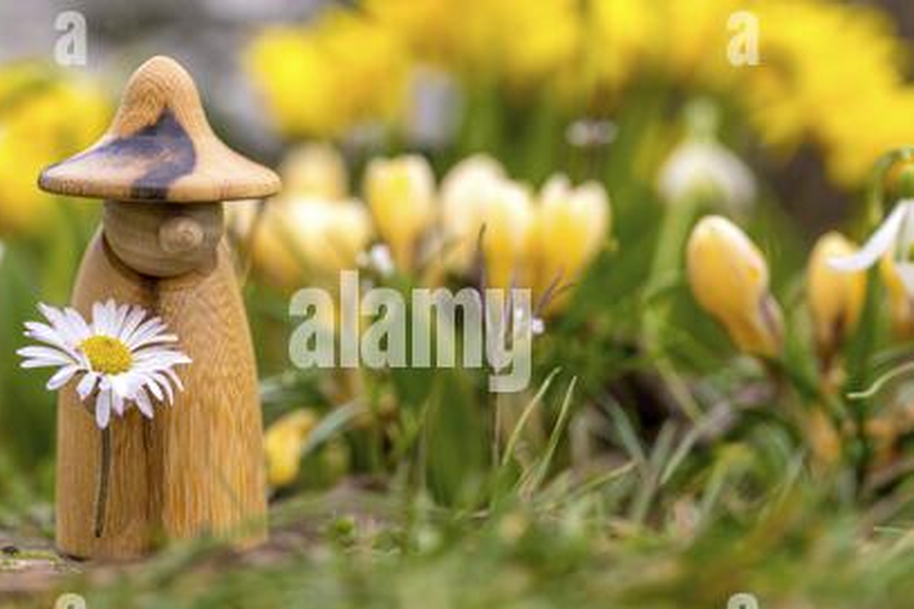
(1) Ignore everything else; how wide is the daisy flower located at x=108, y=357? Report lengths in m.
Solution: 0.024 m
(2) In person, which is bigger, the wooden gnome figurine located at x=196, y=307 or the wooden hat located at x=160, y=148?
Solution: the wooden gnome figurine
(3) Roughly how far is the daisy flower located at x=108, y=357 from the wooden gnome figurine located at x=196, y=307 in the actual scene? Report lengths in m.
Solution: 0.019 m
